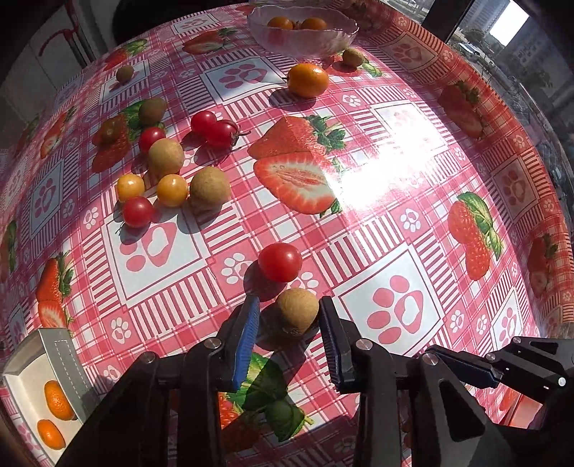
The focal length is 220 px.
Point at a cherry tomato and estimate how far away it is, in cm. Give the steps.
Position in the image: (280, 260)
Edges: (258, 256), (300, 267)
Span in pixels = sqrt((300 - 258)^2 + (267 - 256)^2) = 43 px
True span ≈ 2.4 cm
Depth = focal length * true span / span in pixels = 220 * 2.4 / 43 = 12.3 cm
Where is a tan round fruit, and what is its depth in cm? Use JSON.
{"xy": [210, 188], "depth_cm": 12.2}
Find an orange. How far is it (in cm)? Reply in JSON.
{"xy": [307, 80], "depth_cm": 14.5}
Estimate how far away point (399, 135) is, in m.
0.173
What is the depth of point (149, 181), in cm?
14.0
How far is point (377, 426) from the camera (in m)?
0.040
